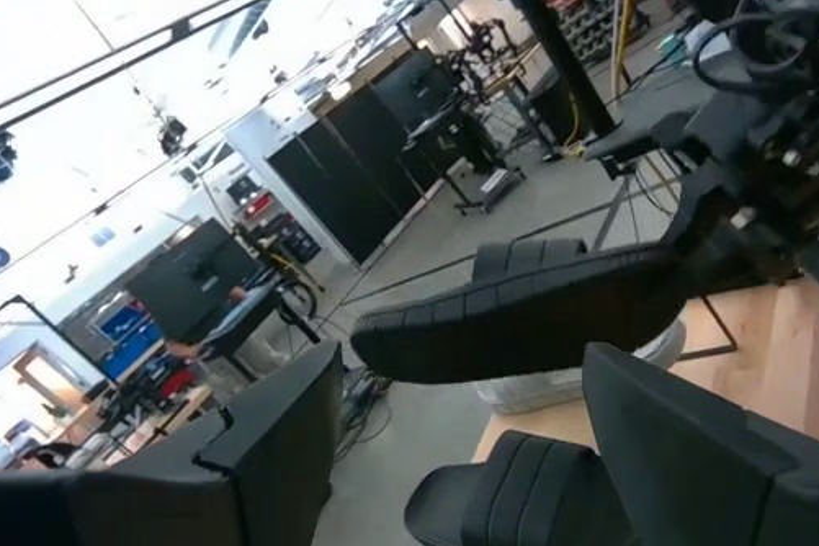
Q: The textured footbed at (507, 326) — real length in centimetres? A rough figure will do. Reply in plain English.
A: close to 23 centimeters
Q: So how far away from us is the textured footbed at (507, 326) in this picture in centimetres? A rough figure will do. Reply in plain English.
A: Somewhere near 38 centimeters.
